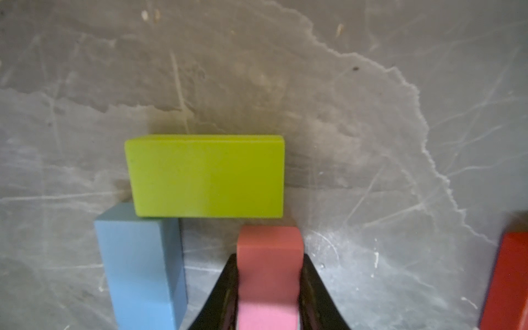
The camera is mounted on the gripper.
Prompt: With image rows numbered from the top starting at zero, is the row number of the pink block at <268, 310> larger than that of the green block at <205, 175>?
1: no
2: yes
Response: 2

Prompt: If the box drawn around the light blue block at <139, 265> is expanded until it covers the pink block at <268, 310> too, which vertical edge of the box stays where it was, the left or right one?
1: left
2: right
Response: 1

Prompt: A point further along the ray from the light blue block at <139, 265> past the pink block at <268, 310> lies on which side of the pink block at <268, 310>, right or left?
1: right
2: left
Response: 1

